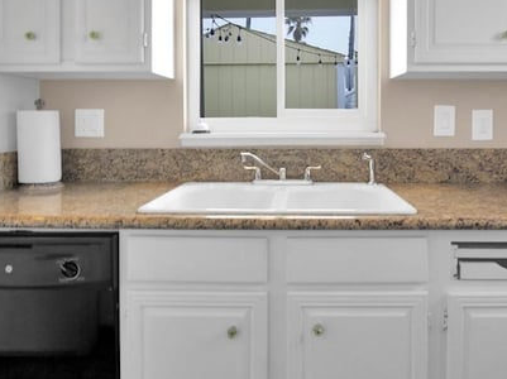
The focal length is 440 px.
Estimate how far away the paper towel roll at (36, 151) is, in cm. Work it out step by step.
Edges: (38, 109), (39, 184)
Physical size ≈ 30.2 cm
Apparent size = √((39 − 38)² + (184 − 109)²) = 75 px
Depth = focal length × physical size ÷ apparent size = 440 × 30.2 ÷ 75 = 177.2 cm
